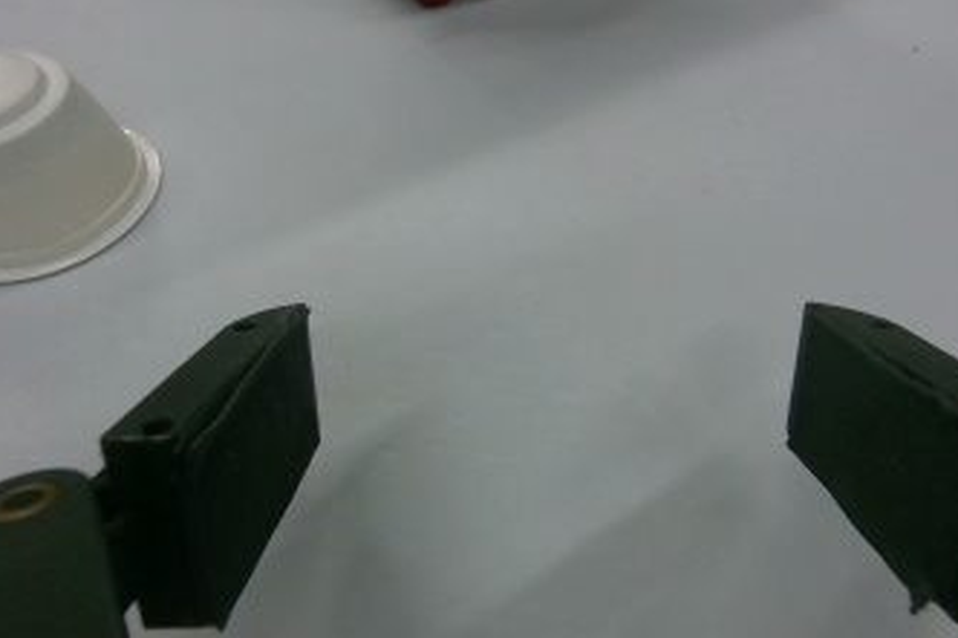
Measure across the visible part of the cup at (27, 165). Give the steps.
Actual size ≈ 4.8 cm
Endpoints: (27, 53), (27, 278)
Apparent size = 278 - 53 = 225 px
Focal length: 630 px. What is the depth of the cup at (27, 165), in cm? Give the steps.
Depth = focal length * actual size / apparent size = 630 * 4.8 / 225 = 13.4 cm
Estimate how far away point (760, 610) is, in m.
0.10
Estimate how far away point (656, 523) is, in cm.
10.7
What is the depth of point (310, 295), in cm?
13.4
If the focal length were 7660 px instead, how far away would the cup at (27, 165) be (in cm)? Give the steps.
Depth = focal length * actual size / apparent size = 7660 * 4.8 / 225 = 163.4 cm
